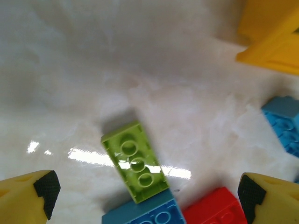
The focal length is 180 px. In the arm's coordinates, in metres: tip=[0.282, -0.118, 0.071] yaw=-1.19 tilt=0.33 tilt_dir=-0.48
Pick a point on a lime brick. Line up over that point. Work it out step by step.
Lime brick: at (136, 161)
Spot straight below the gripper: (132, 144)
Error right in the picture ≈ 0.004 m
Error up in the picture ≈ -0.017 m
Picture right, in the arm's axes = (cos(yaw), sin(yaw)) = (cos(-1.19), sin(-1.19)) = (0.372, -0.928)
Picture up, in the arm's axes = (-sin(yaw), cos(yaw)) = (0.928, 0.372)
Move = error right * picture right + error up * picture up = 0.004 * (0.372, -0.928) + (-0.017) * (0.928, 0.372) = (-0.014, -0.010) m
Target = tip + move = (0.282, -0.118) + (-0.014, -0.010) = (0.268, -0.128) m
Distance to move = sqrt((-0.014)^2 + (-0.010)^2) = 0.017 m
Already lined up (within 0.02 m)? 0.017 < 0.02, so yes
